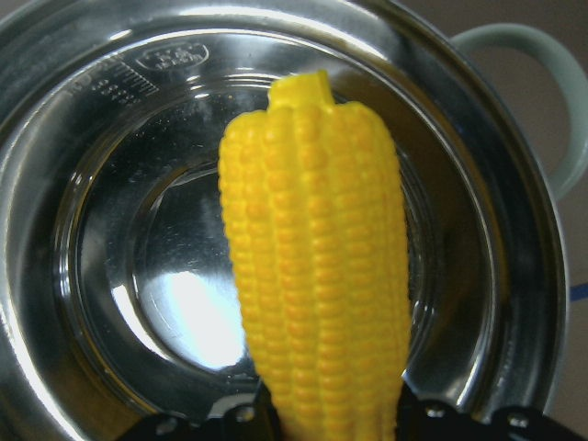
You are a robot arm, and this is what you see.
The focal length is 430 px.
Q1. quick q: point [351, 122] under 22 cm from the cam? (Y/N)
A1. Y

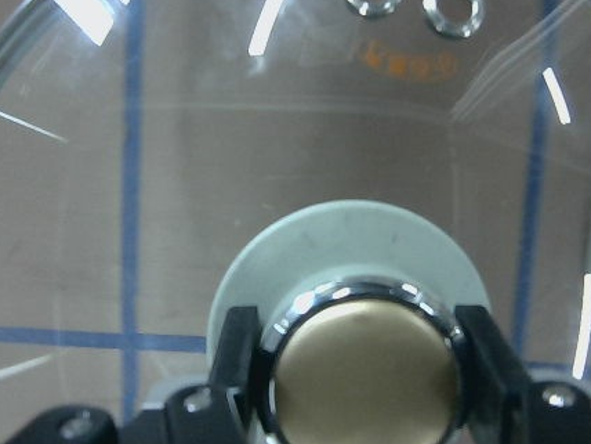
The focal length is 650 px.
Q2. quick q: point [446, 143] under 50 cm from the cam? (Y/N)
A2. Y

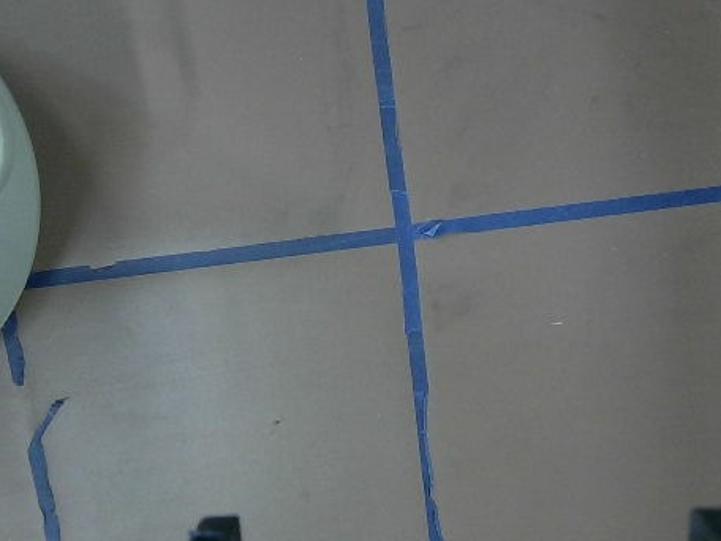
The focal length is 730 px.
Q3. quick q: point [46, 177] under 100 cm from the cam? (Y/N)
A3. Y

